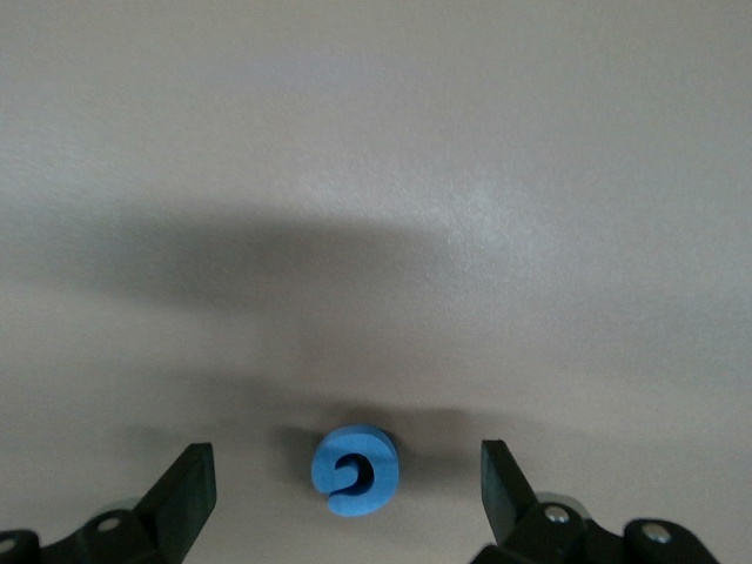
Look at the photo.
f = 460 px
width of the blue letter: 3.2cm
distance from camera to the blue letter: 16.6cm
